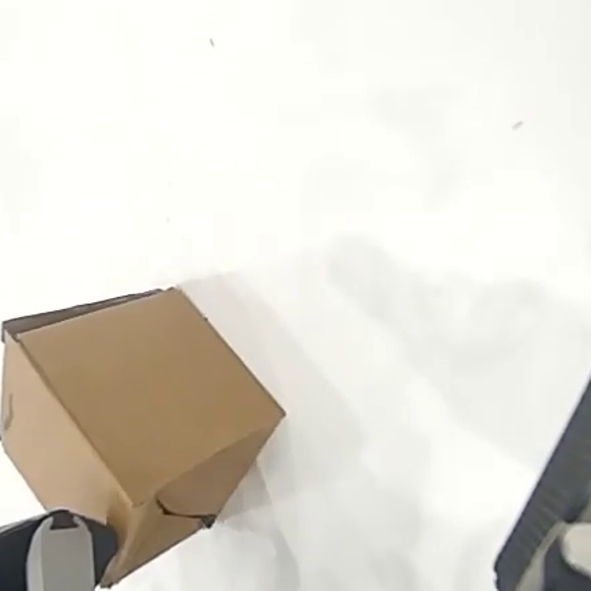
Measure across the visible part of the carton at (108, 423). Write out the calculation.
Actual size ≈ 10.1 cm
Endpoints: (27, 484), (222, 339)
Size in pixels = √((222 - 27)² + (484 - 339)²) = 243 px
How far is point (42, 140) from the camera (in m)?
0.36
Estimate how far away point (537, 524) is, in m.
0.09
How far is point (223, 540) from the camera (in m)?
0.31
